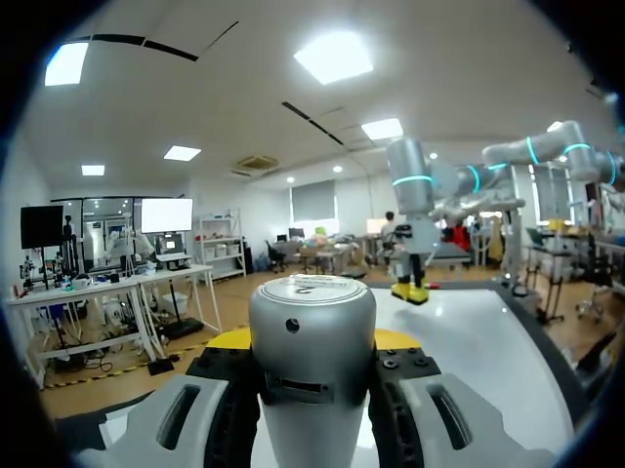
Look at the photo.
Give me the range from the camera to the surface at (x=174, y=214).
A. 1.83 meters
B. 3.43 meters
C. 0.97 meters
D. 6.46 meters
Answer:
A
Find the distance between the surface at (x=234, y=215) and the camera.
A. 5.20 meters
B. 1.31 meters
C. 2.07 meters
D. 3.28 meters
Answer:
A
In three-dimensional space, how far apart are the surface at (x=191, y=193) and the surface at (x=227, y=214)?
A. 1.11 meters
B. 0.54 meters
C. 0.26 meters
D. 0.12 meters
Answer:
A
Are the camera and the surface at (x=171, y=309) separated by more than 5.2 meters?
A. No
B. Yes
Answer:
A
